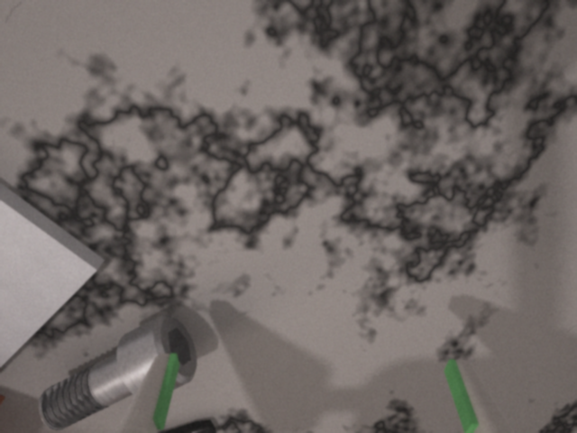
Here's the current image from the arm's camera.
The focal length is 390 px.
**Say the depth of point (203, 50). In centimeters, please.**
Approximately 11.4 centimeters.

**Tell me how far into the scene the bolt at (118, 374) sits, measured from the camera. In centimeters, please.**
Approximately 13.1 centimeters.

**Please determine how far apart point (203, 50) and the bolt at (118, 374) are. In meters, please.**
Approximately 0.107 meters.

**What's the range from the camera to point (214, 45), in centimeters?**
Approximately 11.4 centimeters.

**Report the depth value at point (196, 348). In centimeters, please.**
Approximately 15.2 centimeters.

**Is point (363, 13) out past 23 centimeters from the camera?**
No.

